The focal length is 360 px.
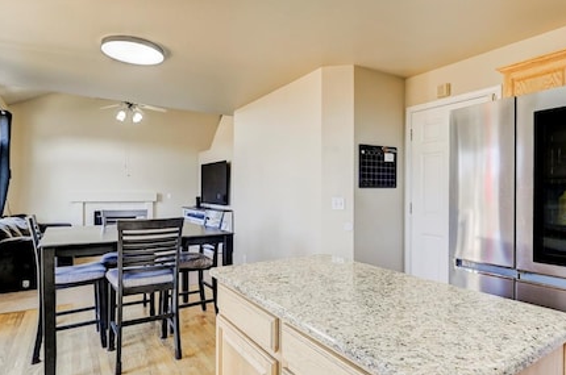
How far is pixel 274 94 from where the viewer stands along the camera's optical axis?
14.1 feet

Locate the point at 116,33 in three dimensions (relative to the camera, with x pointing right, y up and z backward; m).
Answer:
(-1.20, 1.10, -2.75)

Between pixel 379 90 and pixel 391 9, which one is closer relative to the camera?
pixel 391 9

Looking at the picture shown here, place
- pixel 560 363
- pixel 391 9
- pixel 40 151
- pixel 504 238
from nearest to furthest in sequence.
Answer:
pixel 560 363 → pixel 504 238 → pixel 391 9 → pixel 40 151

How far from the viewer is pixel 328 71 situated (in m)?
3.47

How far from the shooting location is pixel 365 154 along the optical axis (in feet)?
11.4

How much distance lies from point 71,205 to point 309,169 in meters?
5.73

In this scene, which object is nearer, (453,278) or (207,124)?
(453,278)

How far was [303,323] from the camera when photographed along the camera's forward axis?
40.1 inches

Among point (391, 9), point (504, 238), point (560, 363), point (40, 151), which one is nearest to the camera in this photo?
point (560, 363)

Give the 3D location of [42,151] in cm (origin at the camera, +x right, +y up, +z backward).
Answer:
(-459, 65, -714)

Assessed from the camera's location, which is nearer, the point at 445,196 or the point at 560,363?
the point at 560,363

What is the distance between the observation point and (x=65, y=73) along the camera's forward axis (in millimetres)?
3588

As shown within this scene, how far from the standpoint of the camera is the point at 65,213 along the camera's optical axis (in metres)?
7.17

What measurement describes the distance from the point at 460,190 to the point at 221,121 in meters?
6.02

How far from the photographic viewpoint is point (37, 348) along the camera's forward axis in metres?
2.49

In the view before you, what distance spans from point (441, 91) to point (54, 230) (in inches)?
145

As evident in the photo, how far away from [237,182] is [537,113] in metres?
3.95

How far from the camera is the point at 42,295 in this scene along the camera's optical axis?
2.29 meters

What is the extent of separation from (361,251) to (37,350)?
106 inches

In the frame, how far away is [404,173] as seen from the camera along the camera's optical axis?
3.67 metres

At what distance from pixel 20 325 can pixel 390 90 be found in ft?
13.5

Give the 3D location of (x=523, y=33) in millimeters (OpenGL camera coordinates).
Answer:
(1757, 1113, -2719)
